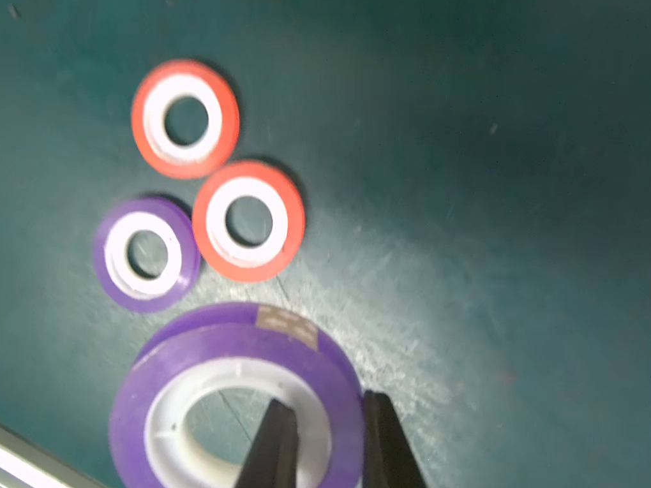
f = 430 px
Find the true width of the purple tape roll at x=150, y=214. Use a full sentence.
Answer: The real-world width of the purple tape roll at x=150, y=214 is close to 5.3 centimeters.
